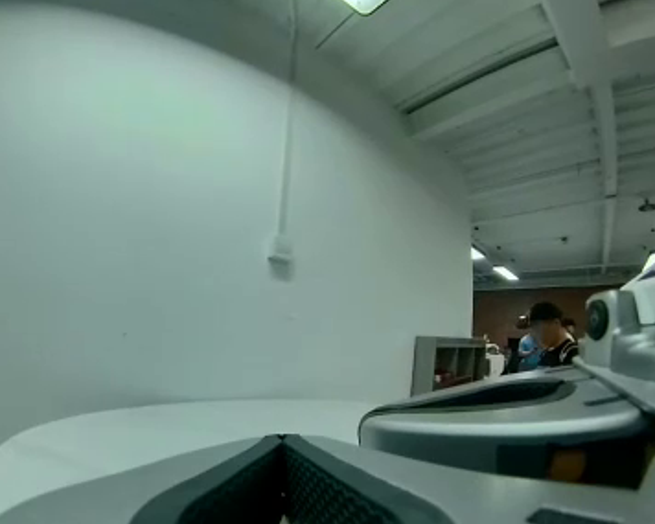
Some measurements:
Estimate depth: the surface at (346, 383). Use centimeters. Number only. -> 122.9
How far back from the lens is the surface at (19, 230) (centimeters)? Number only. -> 50.6
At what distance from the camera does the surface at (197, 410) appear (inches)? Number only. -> 27.4
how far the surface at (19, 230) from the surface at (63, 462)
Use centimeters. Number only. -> 66.7
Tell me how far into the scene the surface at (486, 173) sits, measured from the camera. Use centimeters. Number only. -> 261.8
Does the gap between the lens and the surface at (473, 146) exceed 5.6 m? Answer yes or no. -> no
